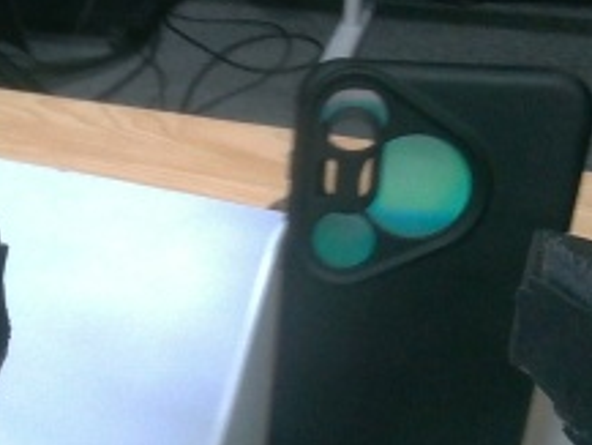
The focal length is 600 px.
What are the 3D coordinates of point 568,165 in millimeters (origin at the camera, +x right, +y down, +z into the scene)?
(70, -15, 168)

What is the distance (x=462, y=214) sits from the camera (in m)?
0.17

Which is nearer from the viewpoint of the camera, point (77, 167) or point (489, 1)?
point (77, 167)

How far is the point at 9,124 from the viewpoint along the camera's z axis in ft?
1.38

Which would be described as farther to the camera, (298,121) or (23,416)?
(23,416)

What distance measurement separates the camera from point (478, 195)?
6.76 inches

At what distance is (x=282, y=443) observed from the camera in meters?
0.20

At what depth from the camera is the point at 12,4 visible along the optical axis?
1.35m

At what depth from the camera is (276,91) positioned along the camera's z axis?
1.52 metres

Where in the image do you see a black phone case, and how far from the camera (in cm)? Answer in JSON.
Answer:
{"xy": [418, 309], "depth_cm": 18.1}

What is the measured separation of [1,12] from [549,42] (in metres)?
1.40

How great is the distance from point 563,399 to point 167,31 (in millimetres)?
1793

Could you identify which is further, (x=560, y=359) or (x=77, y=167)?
(x=77, y=167)

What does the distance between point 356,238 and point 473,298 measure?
0.121 feet

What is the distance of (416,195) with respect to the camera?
17.4 centimetres

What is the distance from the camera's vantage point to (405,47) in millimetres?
1645

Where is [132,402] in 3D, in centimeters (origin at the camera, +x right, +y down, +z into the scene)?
(-7.1, 7.9, 25.1)

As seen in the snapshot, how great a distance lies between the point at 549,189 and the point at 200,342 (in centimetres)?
16.4
